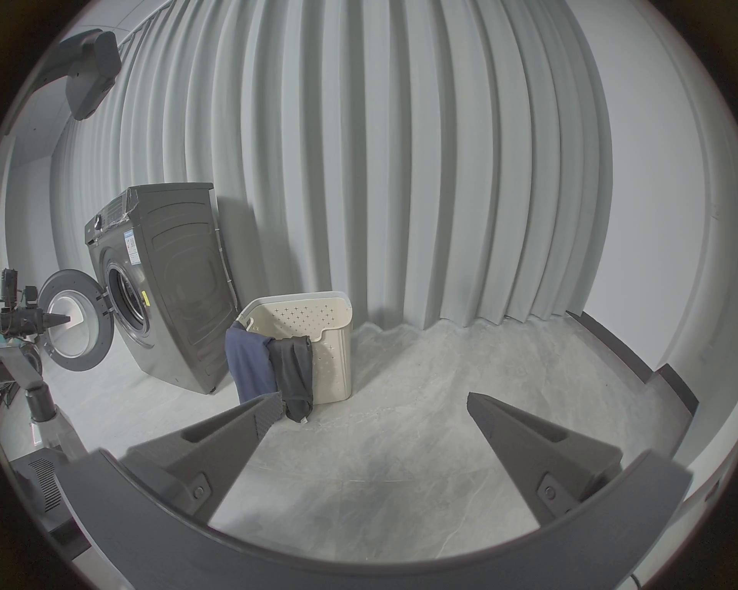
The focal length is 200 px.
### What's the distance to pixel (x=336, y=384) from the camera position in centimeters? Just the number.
64.9

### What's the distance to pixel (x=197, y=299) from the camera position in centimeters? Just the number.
64.2

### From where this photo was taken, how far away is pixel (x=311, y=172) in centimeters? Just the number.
76.6

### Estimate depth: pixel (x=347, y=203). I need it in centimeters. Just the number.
80.9

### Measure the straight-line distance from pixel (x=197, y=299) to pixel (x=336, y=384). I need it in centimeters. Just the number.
63.9

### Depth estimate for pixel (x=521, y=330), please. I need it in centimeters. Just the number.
104.2

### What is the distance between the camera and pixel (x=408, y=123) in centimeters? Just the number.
69.9

